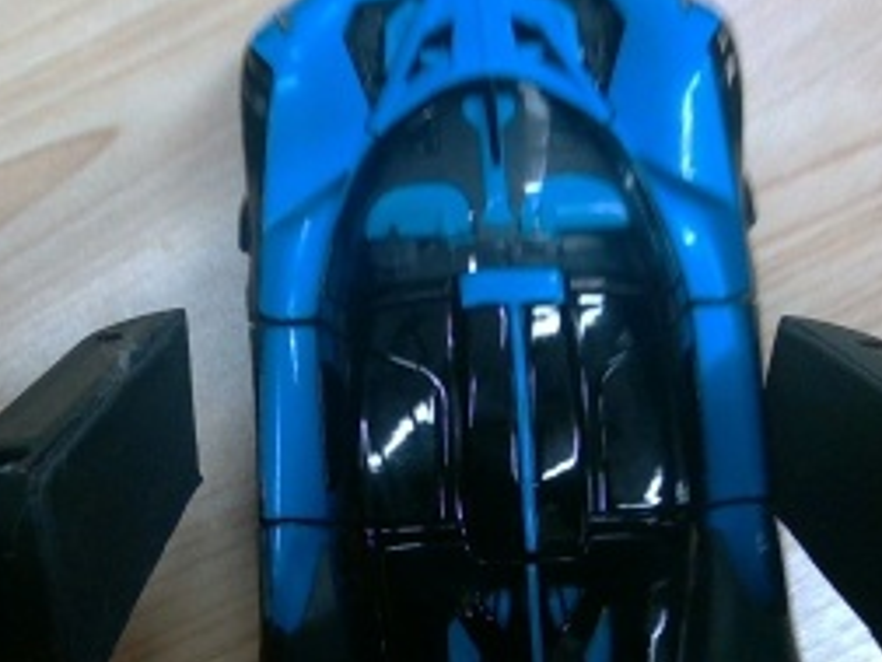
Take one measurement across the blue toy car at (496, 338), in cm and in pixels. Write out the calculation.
Real span ≈ 5.6 cm
Endpoints: (252, 344), (752, 333)
Span in the image = √((752 − 252)² + (344 − 333)²) = 500 px
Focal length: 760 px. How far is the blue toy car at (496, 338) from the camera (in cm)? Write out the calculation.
Depth = focal length × real span ÷ span in the image = 760 × 5.6 ÷ 500 = 8.5 cm
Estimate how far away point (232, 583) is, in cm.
11.4
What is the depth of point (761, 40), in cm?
12.5
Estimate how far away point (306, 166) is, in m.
0.089
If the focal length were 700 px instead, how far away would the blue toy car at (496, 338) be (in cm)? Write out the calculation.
Depth = focal length × real span ÷ span in the image = 700 × 5.6 ÷ 500 = 7.8 cm
